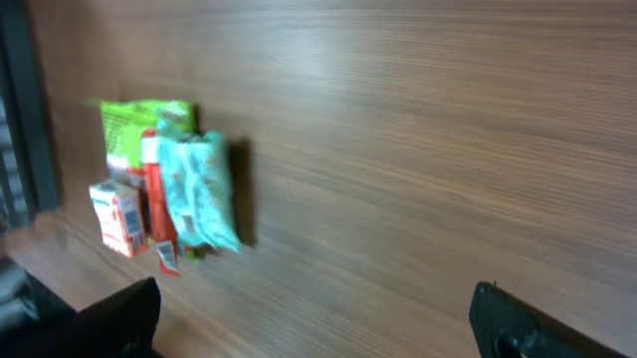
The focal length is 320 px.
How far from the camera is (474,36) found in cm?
18.2

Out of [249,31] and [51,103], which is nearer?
[249,31]

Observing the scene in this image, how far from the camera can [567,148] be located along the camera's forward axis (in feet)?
0.57

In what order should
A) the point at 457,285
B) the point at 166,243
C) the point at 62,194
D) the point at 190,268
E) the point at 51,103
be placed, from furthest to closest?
the point at 62,194
the point at 51,103
the point at 190,268
the point at 166,243
the point at 457,285

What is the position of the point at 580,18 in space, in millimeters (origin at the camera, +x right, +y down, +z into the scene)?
(131, -79, 158)

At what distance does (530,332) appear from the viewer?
0.227ft

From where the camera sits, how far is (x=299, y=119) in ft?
0.83

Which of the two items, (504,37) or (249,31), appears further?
(249,31)

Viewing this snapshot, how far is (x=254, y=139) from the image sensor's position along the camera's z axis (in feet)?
0.92

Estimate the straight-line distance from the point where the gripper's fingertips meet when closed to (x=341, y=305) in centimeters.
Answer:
19.8

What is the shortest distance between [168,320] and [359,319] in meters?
0.30

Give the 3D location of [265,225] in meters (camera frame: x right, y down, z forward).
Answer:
(-0.046, 0.044, 0.300)

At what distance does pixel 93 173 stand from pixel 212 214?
26.9cm

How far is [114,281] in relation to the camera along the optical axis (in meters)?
0.50

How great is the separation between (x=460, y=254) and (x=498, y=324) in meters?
0.14

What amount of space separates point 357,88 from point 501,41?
0.289 ft

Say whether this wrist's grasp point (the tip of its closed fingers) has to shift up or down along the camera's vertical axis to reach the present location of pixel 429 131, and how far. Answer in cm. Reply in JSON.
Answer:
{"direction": "up", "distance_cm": 6.5}

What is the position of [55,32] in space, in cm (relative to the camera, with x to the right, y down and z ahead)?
(-33.2, -18.7, 40.8)

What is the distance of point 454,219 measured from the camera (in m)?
0.21

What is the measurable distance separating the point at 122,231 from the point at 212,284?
0.11m

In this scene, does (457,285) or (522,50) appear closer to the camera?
(522,50)

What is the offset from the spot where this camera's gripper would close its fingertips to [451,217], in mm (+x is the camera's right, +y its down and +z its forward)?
(90, -9, 117)

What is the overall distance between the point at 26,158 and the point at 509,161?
1.996 ft

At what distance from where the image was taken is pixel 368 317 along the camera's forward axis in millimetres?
265

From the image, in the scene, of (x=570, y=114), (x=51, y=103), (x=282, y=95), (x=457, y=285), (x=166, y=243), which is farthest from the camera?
(x=51, y=103)

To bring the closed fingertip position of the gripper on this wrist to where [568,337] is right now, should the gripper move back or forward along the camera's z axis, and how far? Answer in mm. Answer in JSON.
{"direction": "back", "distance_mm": 32}

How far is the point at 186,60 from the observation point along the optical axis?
301mm
